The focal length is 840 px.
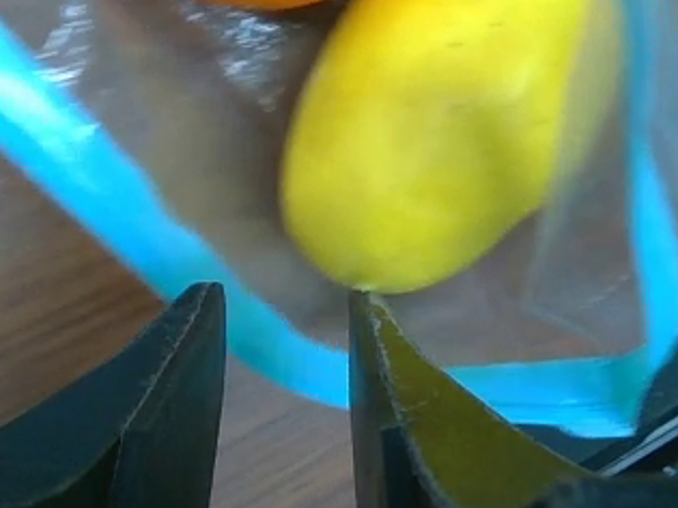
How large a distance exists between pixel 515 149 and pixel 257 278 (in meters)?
0.09

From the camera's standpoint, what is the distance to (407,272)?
0.17 metres

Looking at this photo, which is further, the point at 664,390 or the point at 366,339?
the point at 664,390

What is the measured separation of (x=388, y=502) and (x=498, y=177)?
96 mm

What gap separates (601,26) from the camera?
0.16 m

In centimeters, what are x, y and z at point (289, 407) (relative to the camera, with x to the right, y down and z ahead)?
(-1.3, 4.1, 22.8)

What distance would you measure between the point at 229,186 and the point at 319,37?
0.149ft

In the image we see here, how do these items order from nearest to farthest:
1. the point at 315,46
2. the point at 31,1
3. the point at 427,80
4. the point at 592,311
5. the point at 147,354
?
the point at 147,354 → the point at 427,80 → the point at 31,1 → the point at 315,46 → the point at 592,311

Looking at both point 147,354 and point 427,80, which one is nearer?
point 147,354

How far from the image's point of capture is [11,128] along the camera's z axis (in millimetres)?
138

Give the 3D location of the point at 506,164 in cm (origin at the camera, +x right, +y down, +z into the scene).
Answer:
(3.3, -1.8, 16.4)

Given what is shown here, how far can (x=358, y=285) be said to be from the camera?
180 mm

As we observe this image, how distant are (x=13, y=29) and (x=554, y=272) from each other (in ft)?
0.53

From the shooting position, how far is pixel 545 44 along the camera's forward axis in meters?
0.16

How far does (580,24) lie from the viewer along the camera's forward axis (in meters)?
0.16

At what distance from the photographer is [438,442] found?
0.08 m

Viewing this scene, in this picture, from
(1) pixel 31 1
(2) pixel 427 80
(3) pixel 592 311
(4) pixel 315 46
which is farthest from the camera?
(3) pixel 592 311

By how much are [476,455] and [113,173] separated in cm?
9.2

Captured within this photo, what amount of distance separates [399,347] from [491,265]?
13.3 cm

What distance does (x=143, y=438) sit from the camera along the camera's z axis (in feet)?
0.28

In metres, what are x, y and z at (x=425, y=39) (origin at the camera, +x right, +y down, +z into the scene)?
(0.017, -0.042, 0.162)

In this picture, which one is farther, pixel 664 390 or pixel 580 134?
pixel 664 390

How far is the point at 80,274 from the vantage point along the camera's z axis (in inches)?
8.12
